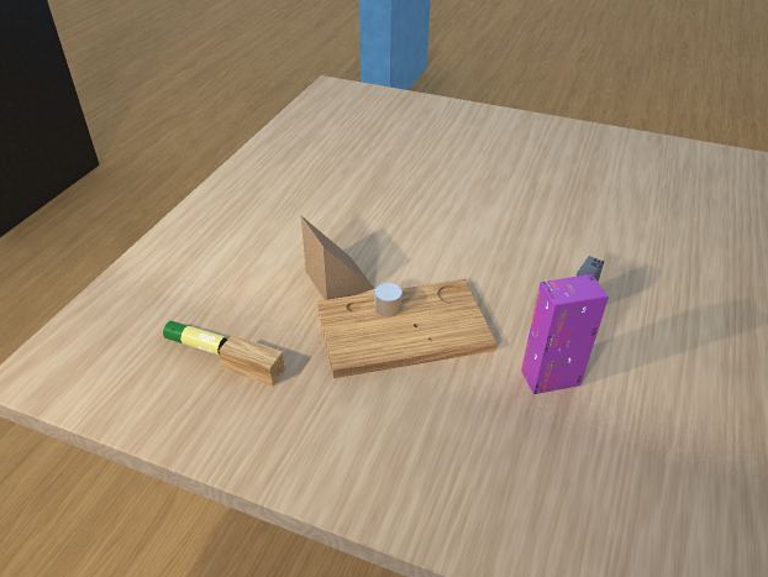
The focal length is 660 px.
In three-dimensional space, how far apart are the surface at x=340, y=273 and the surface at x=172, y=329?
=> 19.6 cm
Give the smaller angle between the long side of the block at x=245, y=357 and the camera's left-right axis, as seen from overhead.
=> 24 deg
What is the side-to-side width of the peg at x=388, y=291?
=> 3.0 cm
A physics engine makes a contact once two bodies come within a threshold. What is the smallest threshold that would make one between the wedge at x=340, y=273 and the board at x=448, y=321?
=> 0.5 cm
